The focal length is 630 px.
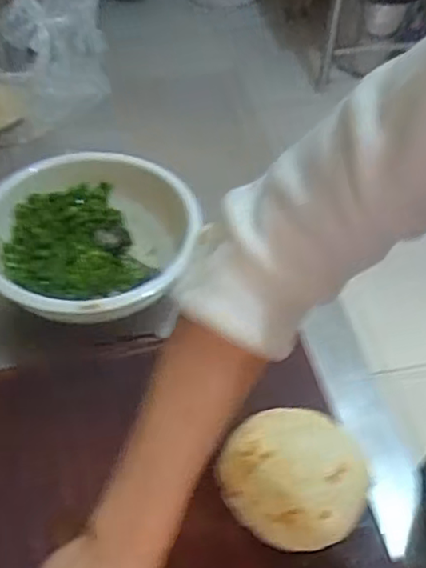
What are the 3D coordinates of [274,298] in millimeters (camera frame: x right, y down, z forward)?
(36, 9, 367)

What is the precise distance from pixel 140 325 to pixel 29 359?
0.390 feet

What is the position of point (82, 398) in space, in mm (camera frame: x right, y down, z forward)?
(-128, 112, 614)

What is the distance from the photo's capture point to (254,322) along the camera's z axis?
0.372 metres

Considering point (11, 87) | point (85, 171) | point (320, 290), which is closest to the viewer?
point (320, 290)

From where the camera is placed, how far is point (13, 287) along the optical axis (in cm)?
61.0

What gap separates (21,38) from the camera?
0.800 metres

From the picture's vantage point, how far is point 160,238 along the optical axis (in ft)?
2.456

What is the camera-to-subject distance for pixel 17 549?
1.699ft

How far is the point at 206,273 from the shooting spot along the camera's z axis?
0.377m

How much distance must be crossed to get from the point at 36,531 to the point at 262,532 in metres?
0.190

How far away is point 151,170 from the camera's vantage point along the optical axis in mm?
730

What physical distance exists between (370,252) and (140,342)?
0.357 metres

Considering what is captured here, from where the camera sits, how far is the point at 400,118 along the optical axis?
0.285 meters

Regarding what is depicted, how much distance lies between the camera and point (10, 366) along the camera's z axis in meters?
0.634

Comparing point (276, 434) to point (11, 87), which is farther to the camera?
point (11, 87)

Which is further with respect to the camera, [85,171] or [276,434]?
[85,171]

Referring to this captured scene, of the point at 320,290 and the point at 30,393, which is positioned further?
the point at 30,393

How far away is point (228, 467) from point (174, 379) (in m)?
0.192

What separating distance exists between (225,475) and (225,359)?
0.197 meters

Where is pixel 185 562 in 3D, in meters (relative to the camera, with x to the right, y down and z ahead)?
(-0.022, 0.229, 0.514)

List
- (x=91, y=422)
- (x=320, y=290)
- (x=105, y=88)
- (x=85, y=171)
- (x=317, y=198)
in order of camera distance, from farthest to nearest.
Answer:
(x=105, y=88)
(x=85, y=171)
(x=91, y=422)
(x=320, y=290)
(x=317, y=198)

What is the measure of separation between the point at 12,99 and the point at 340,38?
160.4 centimetres
